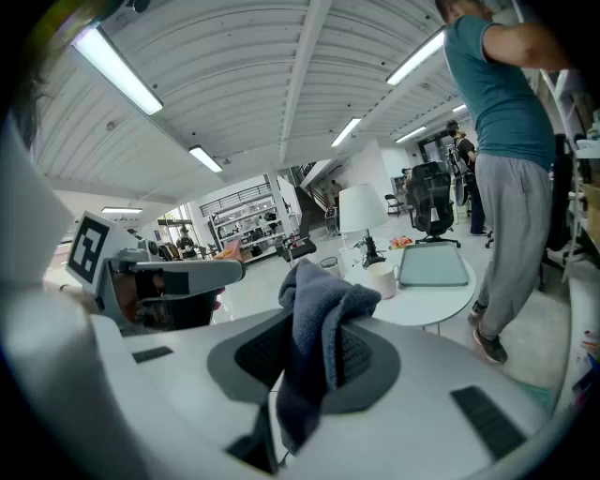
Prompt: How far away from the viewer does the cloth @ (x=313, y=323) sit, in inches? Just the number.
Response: 3.1

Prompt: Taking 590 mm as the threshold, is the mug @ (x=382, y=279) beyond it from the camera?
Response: No

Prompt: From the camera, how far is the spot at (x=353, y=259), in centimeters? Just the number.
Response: 134.0

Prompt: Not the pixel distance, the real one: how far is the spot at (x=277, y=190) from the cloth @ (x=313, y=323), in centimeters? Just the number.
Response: 435.4

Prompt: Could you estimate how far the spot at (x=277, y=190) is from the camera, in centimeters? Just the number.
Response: 408.8

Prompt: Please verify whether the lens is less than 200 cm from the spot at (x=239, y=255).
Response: No

